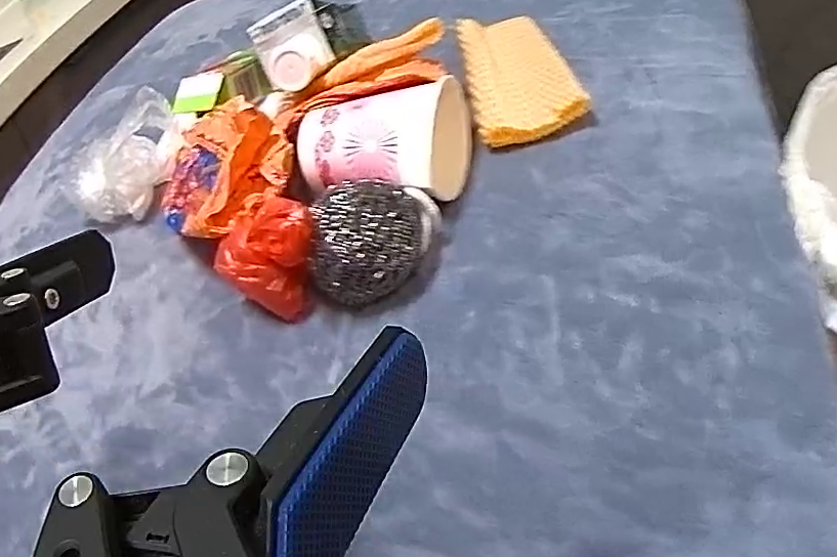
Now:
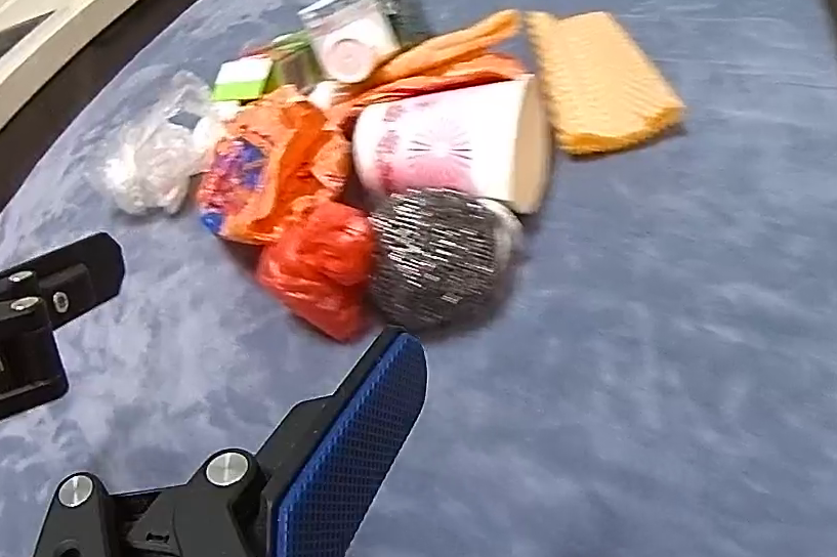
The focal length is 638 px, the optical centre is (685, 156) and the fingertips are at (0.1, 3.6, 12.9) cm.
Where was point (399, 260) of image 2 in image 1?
[334, 243]
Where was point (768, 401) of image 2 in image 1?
[661, 359]
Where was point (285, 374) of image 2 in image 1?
[240, 353]
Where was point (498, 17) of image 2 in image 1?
[424, 26]
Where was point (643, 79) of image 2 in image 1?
[558, 76]
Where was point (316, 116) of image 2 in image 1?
[262, 121]
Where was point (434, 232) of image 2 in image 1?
[364, 217]
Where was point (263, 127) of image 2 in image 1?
[217, 135]
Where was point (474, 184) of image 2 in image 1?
[400, 175]
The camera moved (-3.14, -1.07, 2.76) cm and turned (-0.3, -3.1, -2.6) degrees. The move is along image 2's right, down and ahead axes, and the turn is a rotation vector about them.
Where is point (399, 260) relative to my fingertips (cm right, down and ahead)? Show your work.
In image 1: (334, 243)
Lens distortion: significant, but it mostly cancels in the depth
With the camera's turn undone = (334, 243) rotated by (0.3, 3.1, 2.6) degrees = (375, 222)
Parallax in y = 222 − 260 = -38 px
Pixels from centre = 222 − 156 = 66 px
Depth = (focal length × move down − pixels from centre × move ahead) ÷ parallax = (638 × (-1.07) − 66 × 2.76) ÷ (-38) = (-682.66 − 182.16) ÷ (-38) = -864.82 ÷ (-38) = 22.8 cm
Right of the camera ≈ -11.1 cm
Down from the camera ≈ 4.1 cm
Offset = (right, down, depth) − fingertips = (-11.1, 4.1, 22.8) − (0.1, 3.6, 12.9) = (-11.2, 0.5, 9.9) cm
Would closing now pinch that exact spot? no
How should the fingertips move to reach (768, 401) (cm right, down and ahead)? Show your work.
In image 1: (661, 359)
Lens distortion: too large to triangulate
Depth by eye ≈ 22.4 cm
Right of the camera ≈ 3.1 cm
Down from the camera ≈ 9.2 cm
Offset = (right, down, depth) − fingertips = (3.1, 9.2, 22.4) − (0.1, 3.6, 12.9) = (3.0, 5.6, 9.5) cm
Would closing now pinch that exact spot? no
